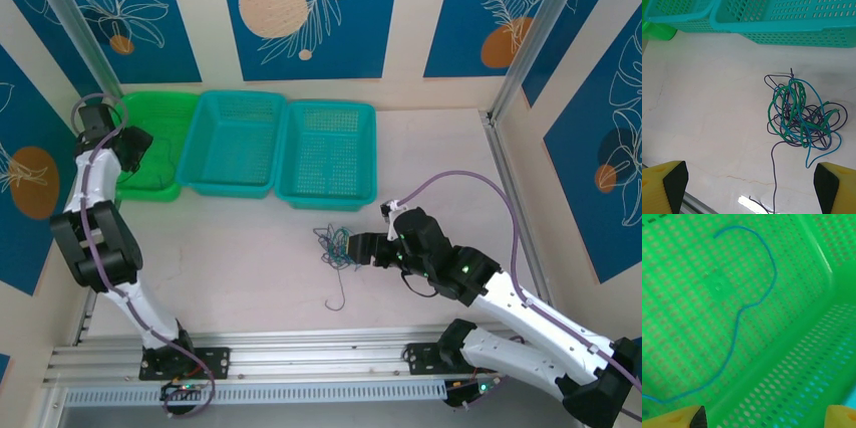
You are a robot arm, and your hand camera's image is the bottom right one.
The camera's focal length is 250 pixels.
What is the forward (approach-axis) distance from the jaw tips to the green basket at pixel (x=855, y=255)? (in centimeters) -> 24.7 cm
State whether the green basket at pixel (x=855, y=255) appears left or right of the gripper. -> right
